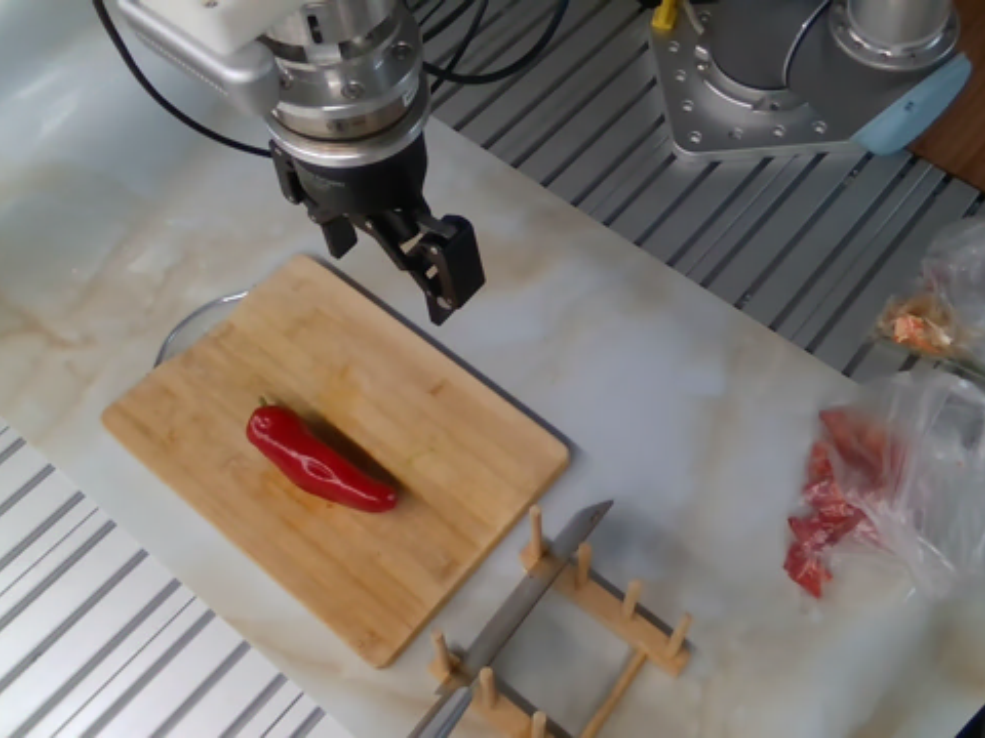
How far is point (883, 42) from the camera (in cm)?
81.6
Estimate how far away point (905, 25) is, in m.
0.794
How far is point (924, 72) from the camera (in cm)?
83.4
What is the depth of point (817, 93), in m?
0.911
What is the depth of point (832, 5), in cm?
88.8
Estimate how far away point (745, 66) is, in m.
0.975
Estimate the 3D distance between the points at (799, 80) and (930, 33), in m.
0.145
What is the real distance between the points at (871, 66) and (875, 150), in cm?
9.2
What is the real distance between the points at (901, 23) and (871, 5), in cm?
3.0
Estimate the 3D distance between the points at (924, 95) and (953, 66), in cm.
3.7
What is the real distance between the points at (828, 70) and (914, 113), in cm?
9.1
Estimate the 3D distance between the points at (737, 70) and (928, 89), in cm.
21.3
